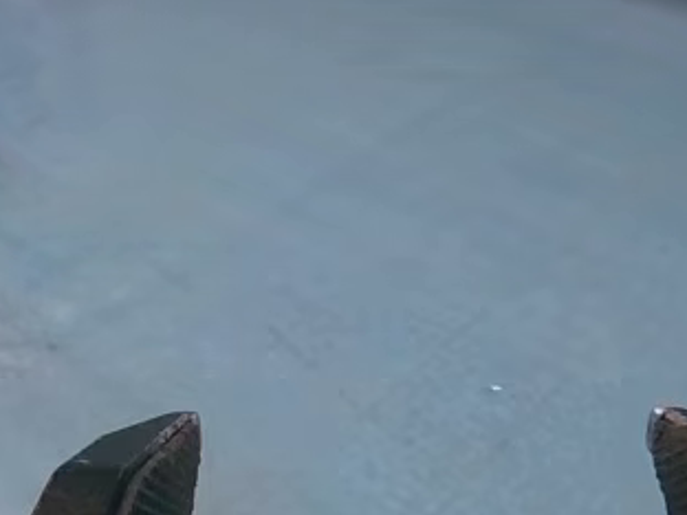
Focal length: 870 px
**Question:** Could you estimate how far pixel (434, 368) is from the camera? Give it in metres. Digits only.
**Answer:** 0.244

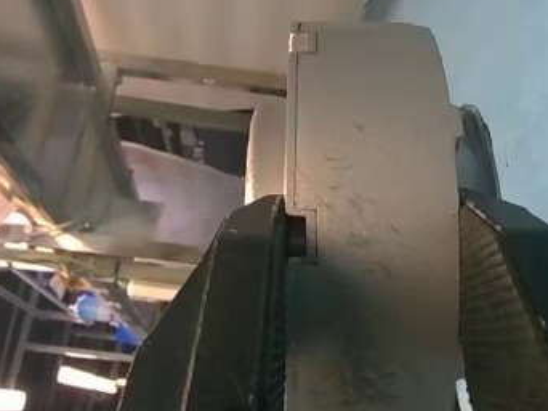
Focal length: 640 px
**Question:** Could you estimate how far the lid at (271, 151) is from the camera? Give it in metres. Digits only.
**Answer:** 0.108

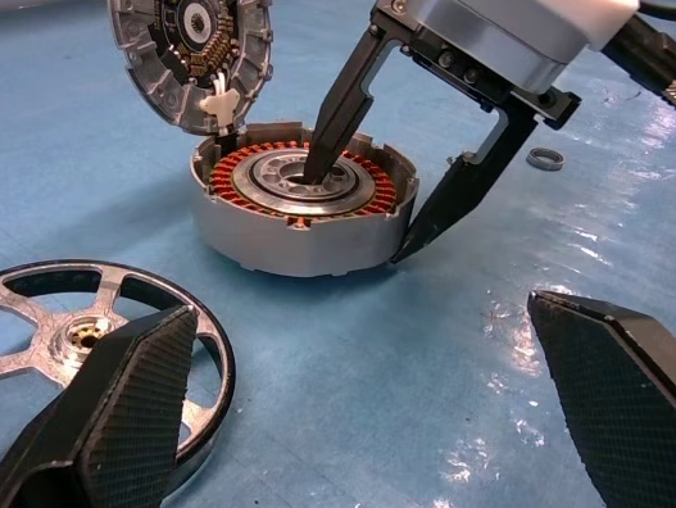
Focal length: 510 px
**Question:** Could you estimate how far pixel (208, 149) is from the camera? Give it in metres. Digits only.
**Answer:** 0.221

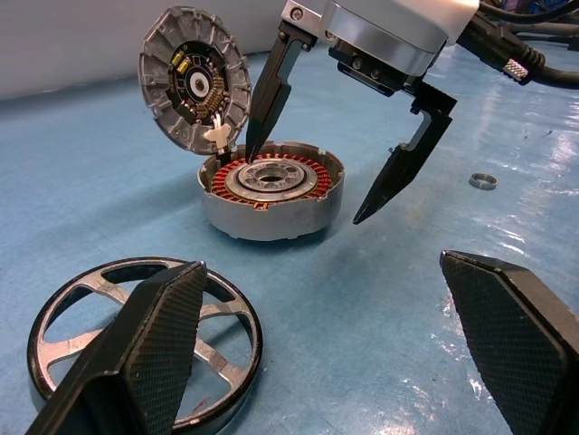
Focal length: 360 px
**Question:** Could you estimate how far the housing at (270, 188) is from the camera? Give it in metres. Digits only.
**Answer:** 0.221

